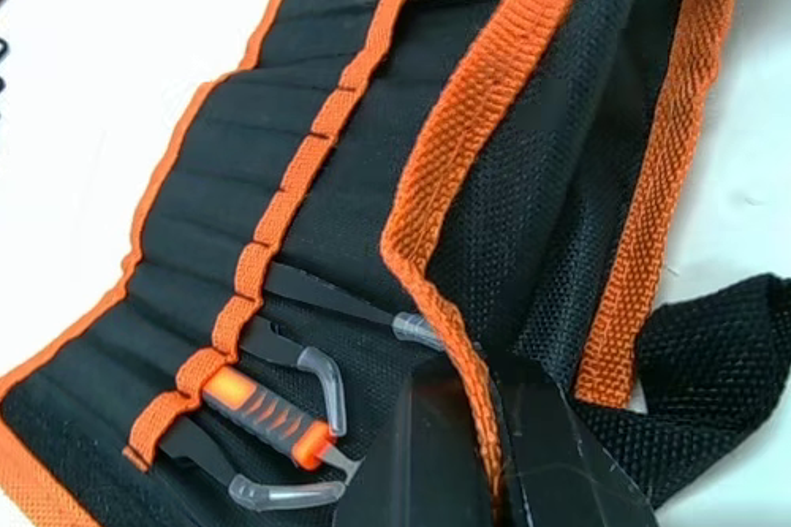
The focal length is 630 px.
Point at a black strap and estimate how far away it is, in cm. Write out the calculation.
Pixel: (715, 355)
Edges: (655, 311), (755, 429)
Size in pixels = √((755 - 655)² + (429 - 311)²) = 155 px
True size ≈ 2.3 cm
Depth = focal length × true size / size in pixels = 630 × 2.3 / 155 = 9.3 cm
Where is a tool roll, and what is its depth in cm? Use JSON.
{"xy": [451, 132], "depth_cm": 9.7}
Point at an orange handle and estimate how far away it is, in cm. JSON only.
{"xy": [244, 401], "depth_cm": 14.4}
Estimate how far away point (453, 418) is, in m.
0.071
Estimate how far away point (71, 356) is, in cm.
18.4
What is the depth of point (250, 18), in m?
0.239
